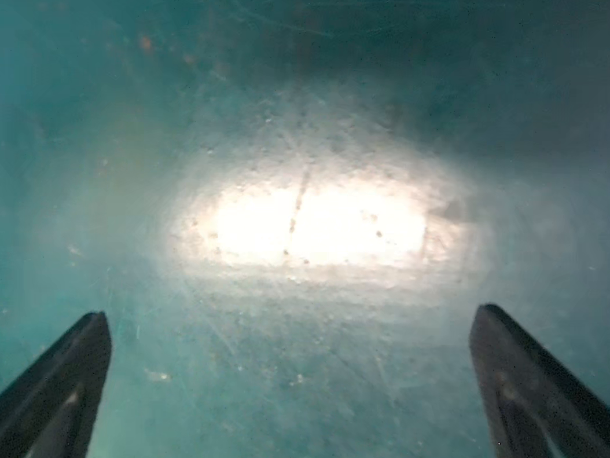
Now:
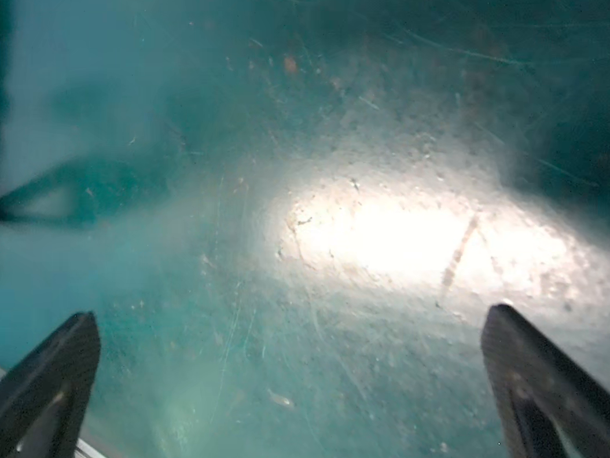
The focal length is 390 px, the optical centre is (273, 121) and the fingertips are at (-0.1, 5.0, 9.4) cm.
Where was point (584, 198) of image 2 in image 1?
[383, 141]
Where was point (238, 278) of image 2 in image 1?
[108, 262]
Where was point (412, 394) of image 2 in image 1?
[271, 338]
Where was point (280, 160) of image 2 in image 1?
[142, 137]
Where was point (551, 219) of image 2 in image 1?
[361, 163]
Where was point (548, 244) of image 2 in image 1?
[361, 184]
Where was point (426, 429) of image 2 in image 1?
[285, 366]
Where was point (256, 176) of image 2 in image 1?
[120, 157]
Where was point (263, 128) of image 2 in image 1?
[124, 107]
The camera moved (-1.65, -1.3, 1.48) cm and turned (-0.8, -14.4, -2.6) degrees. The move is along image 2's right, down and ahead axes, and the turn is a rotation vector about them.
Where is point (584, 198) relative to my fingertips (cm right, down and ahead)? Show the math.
Same point in image 1: (383, 141)
Lens distortion: small
With the camera's turn undone = (383, 141) rotated by (0.8, 14.4, 2.6) degrees = (498, 145)
Disparity in x = 498 − 584 = -86 px
Pixels from centre = 498 − 273 = 225 px
Depth = (focal length × move right − pixels from centre × move ahead) / disparity = (390 × (-1.65) − 225 × 1.48) / (-86) = (-643.5 − 333) / (-86) = -976.5 / (-86) = 11.4 cm
Right of the camera ≈ 9.1 cm
Down from the camera ≈ 2.1 cm
Offset = (right, down, depth) − fingertips = (9.1, 2.1, 11.4) − (-0.1, 5.0, 9.4) = (9.2, -2.9, 2.0) cm
Would the fingertips close on that exact spot? no
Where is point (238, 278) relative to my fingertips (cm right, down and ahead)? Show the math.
Same point in image 1: (108, 262)
Lens distortion: small
With the camera's turn undone = (108, 262) rotated by (0.8, 14.4, 2.6) degrees = (209, 241)
Disparity in y = 241 − 278 = -37 px
Pixels from centre = 241 − 121 = 120 px
Depth = (focal length × move down − pixels from centre × move ahead) / disparity = (390 × (-1.3) − 120 × 1.48) / (-37) = (-507 − 177.6) / (-37) = -684.6 / (-37) = 18.5 cm
Right of the camera ≈ -1.7 cm
Down from the camera ≈ 7.0 cm
Offset = (right, down, depth) − fingertips = (-1.7, 7.0, 18.5) − (-0.1, 5.0, 9.4) = (-1.6, 2.0, 9.1) cm
Would the fingertips close on that exact spot? no
